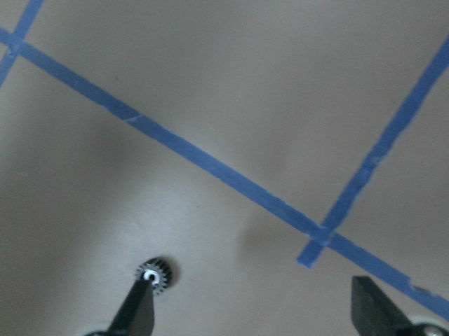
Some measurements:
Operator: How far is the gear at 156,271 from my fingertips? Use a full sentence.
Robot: The gap between the jaw tips and the gear at 156,271 is about 71 mm.
